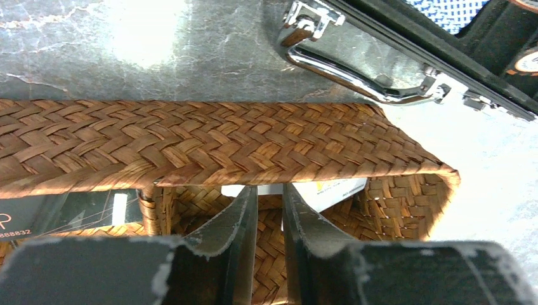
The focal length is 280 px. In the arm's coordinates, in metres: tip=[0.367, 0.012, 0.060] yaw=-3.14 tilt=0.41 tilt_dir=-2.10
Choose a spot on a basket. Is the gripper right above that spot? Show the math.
Basket: at (81, 145)
Spot straight below the gripper: (254, 144)
Error right in the image ≈ -0.078 m
Error up in the image ≈ 0.038 m
Image right, in the arm's axes = (cos(yaw), sin(yaw)) = (cos(-3.14), sin(-3.14)) = (-1.000, -0.002)
Image up, in the arm's axes = (-sin(yaw), cos(yaw)) = (0.002, -1.000)
Move = error right × image right + error up × image up = -0.078 × (-1.000, -0.002) + 0.038 × (0.002, -1.000) = (0.078, -0.038) m
Goal = tip + move = (0.367, 0.012) + (0.078, -0.038) = (0.445, -0.026) m
Length of the move = √(0.078² + (-0.038)²) = 0.087 m
Lined up (within 0.02 m)? 0.087 ≥ 0.02, so no
